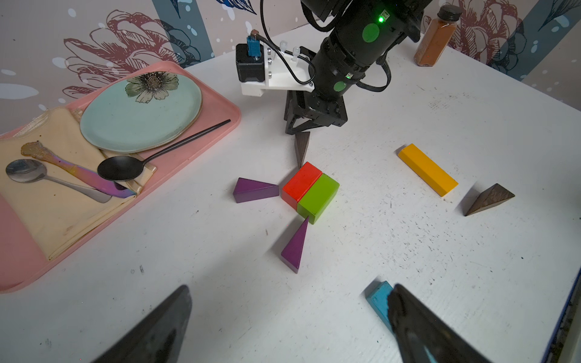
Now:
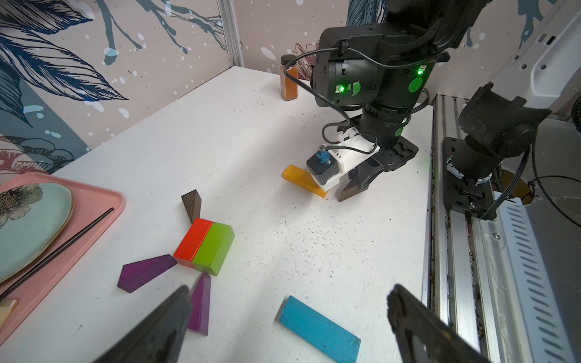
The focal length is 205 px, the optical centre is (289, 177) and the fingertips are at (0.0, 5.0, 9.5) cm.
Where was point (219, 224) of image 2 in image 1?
[329, 178]
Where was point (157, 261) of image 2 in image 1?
[267, 186]
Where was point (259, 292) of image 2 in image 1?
[350, 260]
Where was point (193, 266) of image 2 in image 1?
[295, 206]
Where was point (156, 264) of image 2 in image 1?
[266, 189]
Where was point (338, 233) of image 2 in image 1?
[449, 243]
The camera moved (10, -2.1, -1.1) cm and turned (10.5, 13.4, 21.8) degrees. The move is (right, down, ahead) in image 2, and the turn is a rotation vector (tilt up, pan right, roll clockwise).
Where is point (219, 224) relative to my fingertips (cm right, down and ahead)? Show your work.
Same point in image 1: (329, 178)
Lens distortion: small
With the camera's turn undone = (329, 178) rotated by (-10.5, -13.4, -21.8) degrees = (286, 209)
Parallax in x = 286 − 219 = 67 px
Pixels from centre = 286 − 289 = -3 px
Depth = (focal length × move right − pixels from centre × move ahead) / parallax = (205 × 10 − (-3) × (-1.1)) / 67 = (2050 − 3.3) / 67 = 2046.7 / 67 = 30.5 cm
Right of the camera ≈ -10.4 cm
Down from the camera ≈ 6.6 cm
From the fingertips = (right, down, depth) − fingertips = (-10.4, 6.6, 30.5) − (0.0, 5.0, 9.5) = (-10.4, 1.6, 21.0) cm
Would the fingertips close on that exact spot? no
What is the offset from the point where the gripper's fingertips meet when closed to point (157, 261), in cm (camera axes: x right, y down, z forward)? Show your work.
Same point in image 1: (267, 186)
Lens distortion: small
With the camera's turn undone = (267, 186) rotated by (-10.5, -13.4, -21.8) degrees = (229, 243)
Parallax in x = 229 − 157 = 72 px
Pixels from centre = 229 − 289 = -60 px
Depth = (focal length × move right − pixels from centre × move ahead) / parallax = (205 × 10 − (-60) × (-1.1)) / 72 = (2050 − 66) / 72 = 1984 / 72 = 27.6 cm
Right of the camera ≈ -17.9 cm
Down from the camera ≈ 10.6 cm
From the fingertips = (right, down, depth) − fingertips = (-17.9, 10.6, 27.6) − (0.0, 5.0, 9.5) = (-17.9, 5.6, 18.1) cm
Would the fingertips close on that exact spot? no
